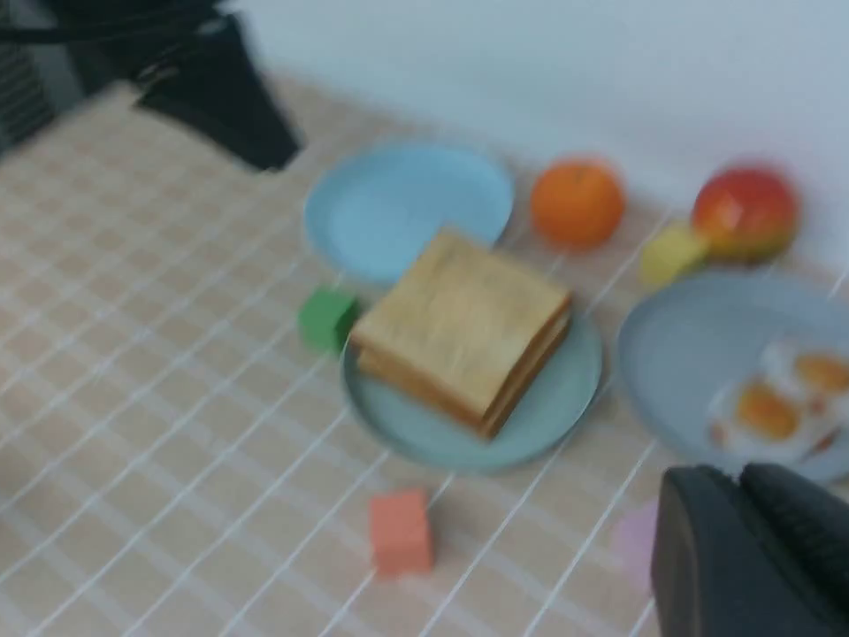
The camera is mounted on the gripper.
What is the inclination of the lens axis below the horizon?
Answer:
46 deg
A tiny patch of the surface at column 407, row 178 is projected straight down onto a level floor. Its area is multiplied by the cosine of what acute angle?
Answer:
4 deg
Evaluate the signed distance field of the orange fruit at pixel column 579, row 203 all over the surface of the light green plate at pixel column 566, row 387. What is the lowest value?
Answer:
82 millimeters
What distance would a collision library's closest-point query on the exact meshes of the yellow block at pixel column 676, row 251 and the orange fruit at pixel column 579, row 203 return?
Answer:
34 millimeters
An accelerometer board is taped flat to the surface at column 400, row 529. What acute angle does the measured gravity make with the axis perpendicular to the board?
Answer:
1 deg
